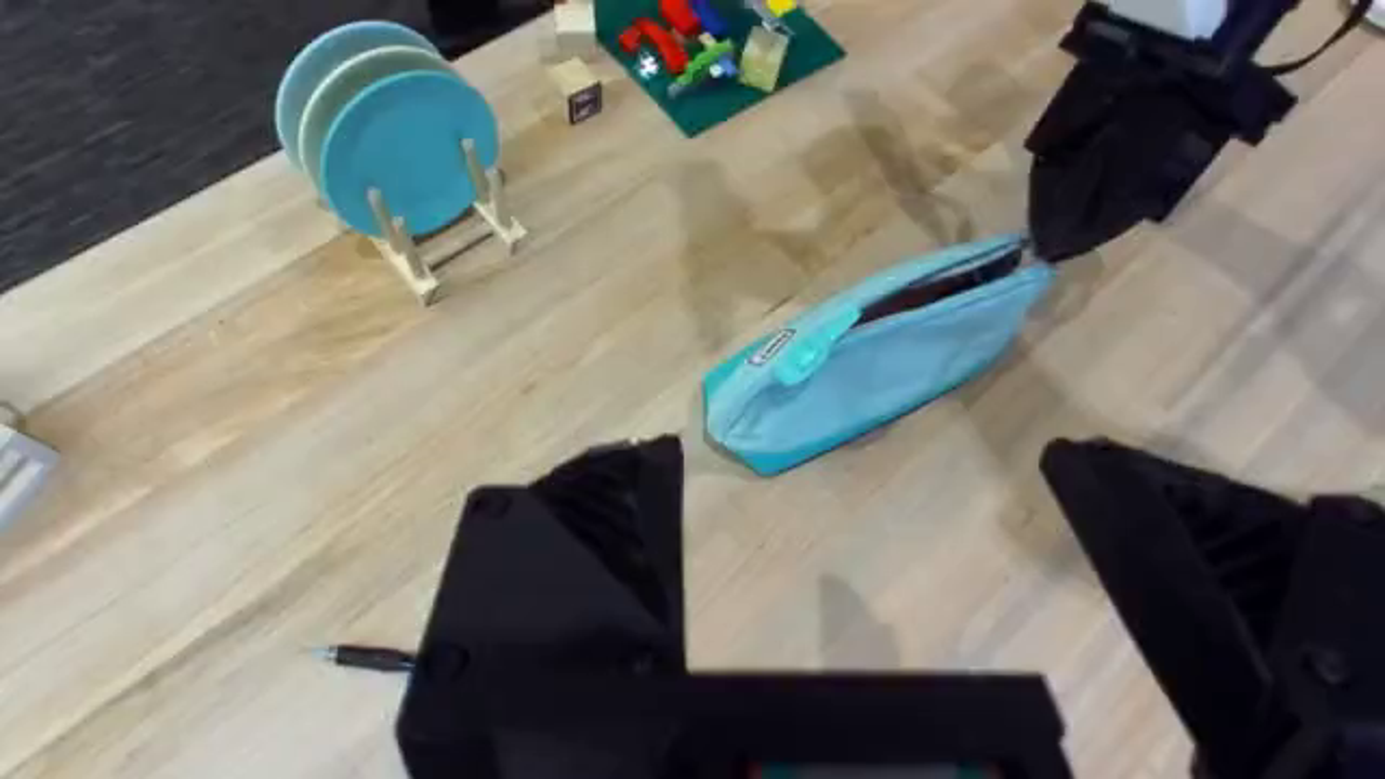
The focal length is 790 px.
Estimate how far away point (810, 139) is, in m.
0.602
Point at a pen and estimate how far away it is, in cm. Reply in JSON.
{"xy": [373, 658], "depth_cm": 42.4}
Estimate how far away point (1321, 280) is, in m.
0.588
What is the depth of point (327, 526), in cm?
45.7
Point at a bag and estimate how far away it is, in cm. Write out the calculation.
Position in the image: (877, 349)
Opposite edges: (708, 435), (1047, 266)
Span in pixels = √((1047 − 708)² + (435 − 266)²) = 379 px
Actual span ≈ 21.8 cm
Distance from the camera = focal length × actual span ÷ span in pixels = 790 × 21.8 ÷ 379 = 45.4 cm
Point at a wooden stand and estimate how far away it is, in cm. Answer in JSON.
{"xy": [416, 256], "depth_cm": 49.5}
